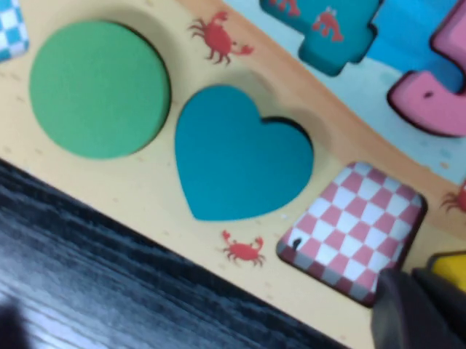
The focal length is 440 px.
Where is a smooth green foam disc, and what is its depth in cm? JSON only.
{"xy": [98, 87], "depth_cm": 7.4}
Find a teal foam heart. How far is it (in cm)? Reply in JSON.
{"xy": [237, 163], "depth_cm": 7.8}
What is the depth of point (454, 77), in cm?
7.8
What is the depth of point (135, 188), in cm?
8.2
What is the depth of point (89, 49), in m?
0.073
